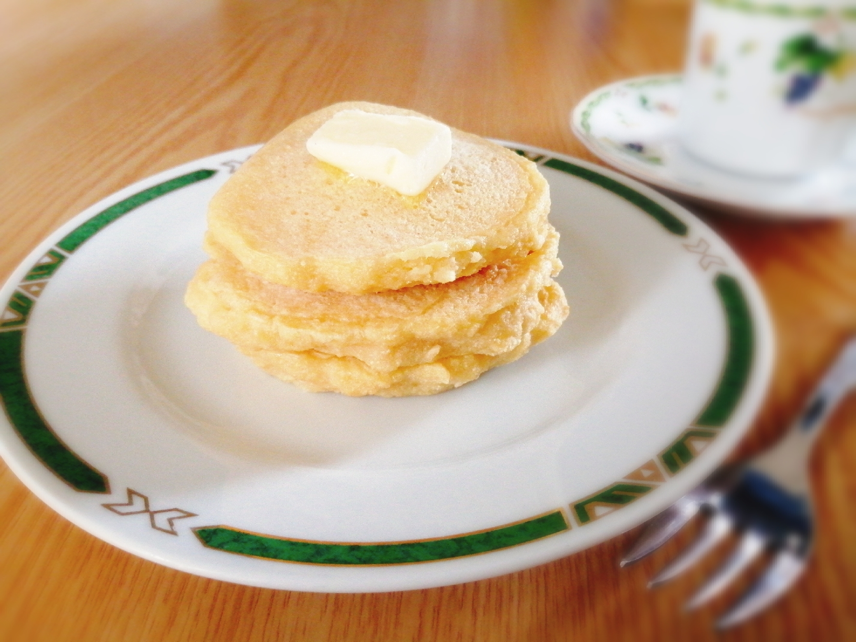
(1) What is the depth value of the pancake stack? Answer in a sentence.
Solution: The range from the camera to the pancake stack is 0.218 m.
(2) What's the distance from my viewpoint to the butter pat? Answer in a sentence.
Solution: In camera coordinates, the butter pat has a depth of 0.235 m.
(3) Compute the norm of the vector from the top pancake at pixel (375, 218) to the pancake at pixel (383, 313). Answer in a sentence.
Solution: A string stretched from the top pancake at pixel (375, 218) to the pancake at pixel (383, 313) would measure 0.029 m.
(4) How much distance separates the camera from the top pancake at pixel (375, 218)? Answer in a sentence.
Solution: The top pancake at pixel (375, 218) lies at roughly 0.234 m from the camera.
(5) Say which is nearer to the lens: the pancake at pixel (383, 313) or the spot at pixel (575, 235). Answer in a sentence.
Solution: Of the pancake at pixel (383, 313) and the spot at pixel (575, 235), the lower depth value goes to the pancake at pixel (383, 313).
